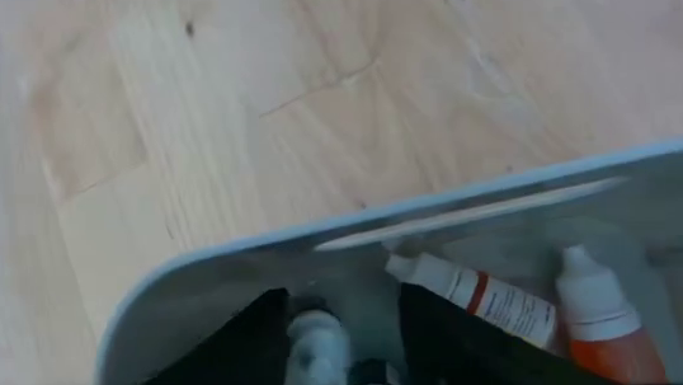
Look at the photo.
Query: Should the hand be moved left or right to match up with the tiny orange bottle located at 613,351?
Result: right
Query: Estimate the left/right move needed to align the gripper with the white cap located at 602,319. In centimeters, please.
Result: 6.7 cm to the right
